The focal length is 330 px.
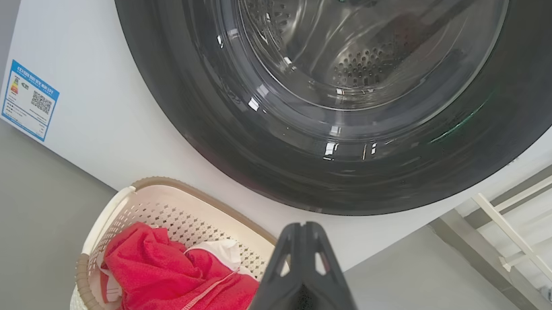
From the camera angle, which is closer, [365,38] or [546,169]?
[365,38]

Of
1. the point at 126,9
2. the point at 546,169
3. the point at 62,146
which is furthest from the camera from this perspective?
the point at 546,169

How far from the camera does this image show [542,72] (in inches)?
13.28

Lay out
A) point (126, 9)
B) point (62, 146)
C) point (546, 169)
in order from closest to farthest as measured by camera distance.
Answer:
point (126, 9)
point (62, 146)
point (546, 169)

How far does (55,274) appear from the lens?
446 millimetres

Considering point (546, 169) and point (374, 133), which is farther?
point (546, 169)

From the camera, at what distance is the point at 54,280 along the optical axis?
441 millimetres

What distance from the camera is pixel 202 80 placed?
438 millimetres

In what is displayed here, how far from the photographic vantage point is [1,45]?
594mm

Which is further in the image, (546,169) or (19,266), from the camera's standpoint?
(546,169)

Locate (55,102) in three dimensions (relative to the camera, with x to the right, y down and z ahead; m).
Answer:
(-0.310, -0.073, 0.492)

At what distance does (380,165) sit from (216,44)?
26.2cm

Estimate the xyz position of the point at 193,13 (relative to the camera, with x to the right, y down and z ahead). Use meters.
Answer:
(-0.091, -0.158, 0.398)

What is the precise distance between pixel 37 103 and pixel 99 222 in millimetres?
235

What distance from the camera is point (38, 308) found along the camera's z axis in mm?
409

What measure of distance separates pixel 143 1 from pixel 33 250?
0.355 m

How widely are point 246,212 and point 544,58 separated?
1.458 feet

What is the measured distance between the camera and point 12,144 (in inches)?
20.25

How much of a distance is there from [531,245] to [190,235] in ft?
5.608

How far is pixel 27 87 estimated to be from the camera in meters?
0.487

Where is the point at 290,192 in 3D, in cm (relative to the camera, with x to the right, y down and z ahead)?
(2.2, 5.5, 46.7)

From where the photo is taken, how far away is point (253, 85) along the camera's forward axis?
452 mm

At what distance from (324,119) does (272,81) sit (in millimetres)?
88
